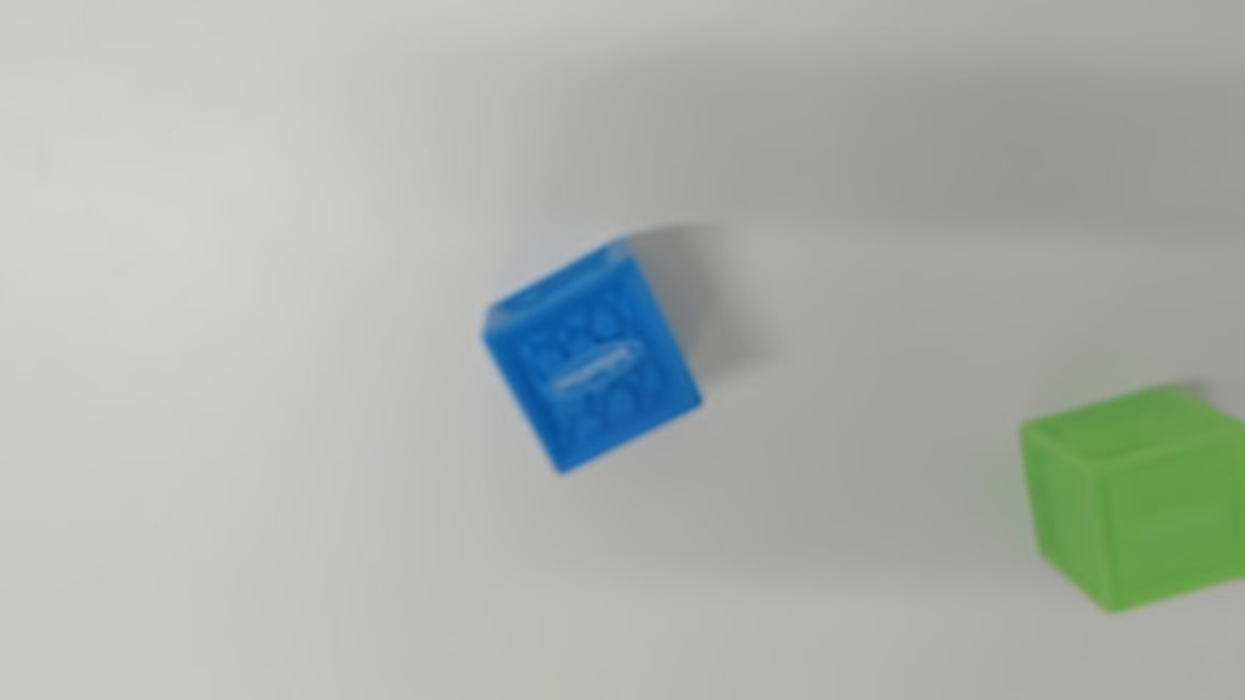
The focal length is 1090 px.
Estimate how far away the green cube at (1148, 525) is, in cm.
39.3
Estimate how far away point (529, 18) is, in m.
0.364
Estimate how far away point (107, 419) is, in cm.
40.3
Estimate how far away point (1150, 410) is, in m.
0.391
